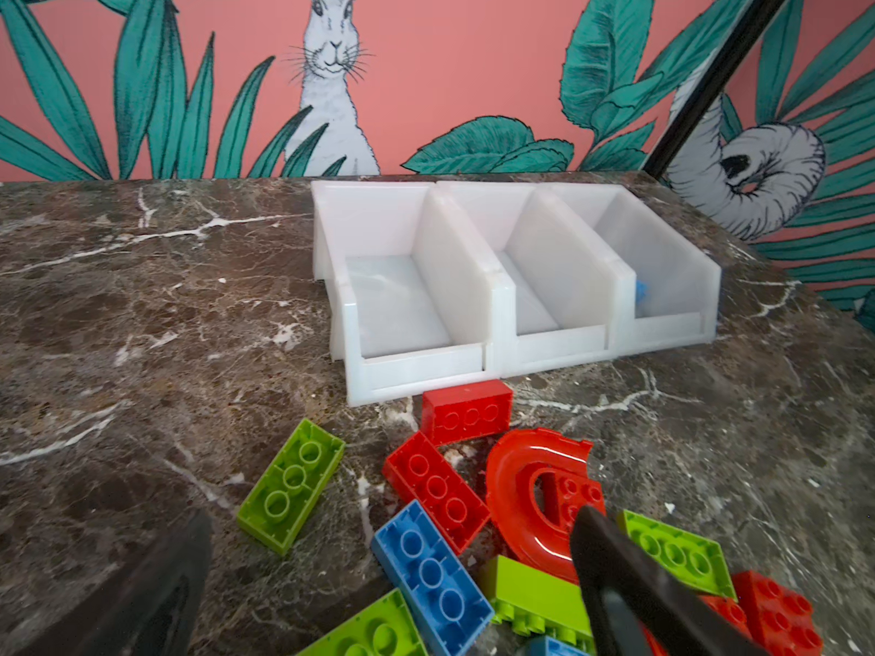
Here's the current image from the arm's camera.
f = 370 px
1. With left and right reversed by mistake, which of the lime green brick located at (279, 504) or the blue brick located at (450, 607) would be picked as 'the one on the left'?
The blue brick.
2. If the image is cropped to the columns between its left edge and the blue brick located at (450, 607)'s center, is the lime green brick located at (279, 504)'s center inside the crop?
Yes.
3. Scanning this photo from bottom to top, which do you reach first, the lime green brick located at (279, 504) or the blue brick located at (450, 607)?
The blue brick.
